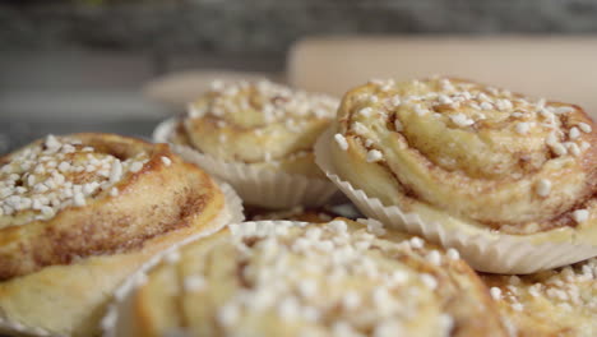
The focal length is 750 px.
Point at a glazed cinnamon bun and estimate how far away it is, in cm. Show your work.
Position in the image: (470, 160)
Opposite edges: (332, 127), (595, 190)
Span in pixels = sqrt((595 - 332)^2 + (190 - 127)^2) = 270 px
True span: about 9.3 cm
Depth = focal length * true span / span in pixels = 750 * 9.3 / 270 = 25.8 cm
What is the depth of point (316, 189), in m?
0.320
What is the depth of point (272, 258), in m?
0.223
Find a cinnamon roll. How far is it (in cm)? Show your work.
Position in the image: (257, 141)
Opposite edges: (161, 124), (332, 184)
Span in pixels = sqrt((332 - 161)^2 + (184 - 124)^2) = 181 px
True span: about 7.7 cm
Depth = focal length * true span / span in pixels = 750 * 7.7 / 181 = 31.9 cm
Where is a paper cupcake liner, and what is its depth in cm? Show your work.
Position in the image: (255, 178)
Opposite edges: (153, 138), (324, 203)
Span in pixels = sqrt((324 - 153)^2 + (203 - 138)^2) = 183 px
True span: about 7.8 cm
Depth = focal length * true span / span in pixels = 750 * 7.8 / 183 = 32.0 cm
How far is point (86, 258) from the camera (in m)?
0.241
